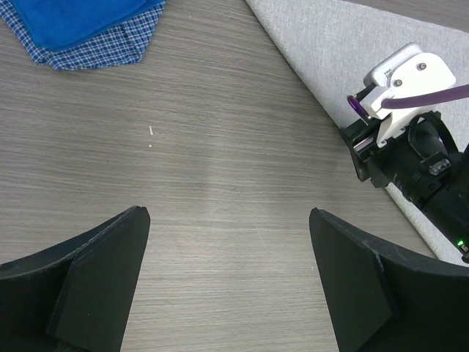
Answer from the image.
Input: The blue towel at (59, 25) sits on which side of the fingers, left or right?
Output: left
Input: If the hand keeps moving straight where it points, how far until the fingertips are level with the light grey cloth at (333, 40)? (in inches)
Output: 12.4
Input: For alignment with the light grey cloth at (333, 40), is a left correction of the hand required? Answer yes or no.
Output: No.
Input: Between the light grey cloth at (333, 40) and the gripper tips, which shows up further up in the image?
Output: The light grey cloth at (333, 40).
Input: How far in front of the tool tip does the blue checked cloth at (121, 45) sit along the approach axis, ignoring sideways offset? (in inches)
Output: 9.2
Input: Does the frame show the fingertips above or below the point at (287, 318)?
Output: Above.
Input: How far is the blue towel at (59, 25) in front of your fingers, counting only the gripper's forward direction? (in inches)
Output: 8.5
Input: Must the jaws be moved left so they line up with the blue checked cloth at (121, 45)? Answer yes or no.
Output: Yes.
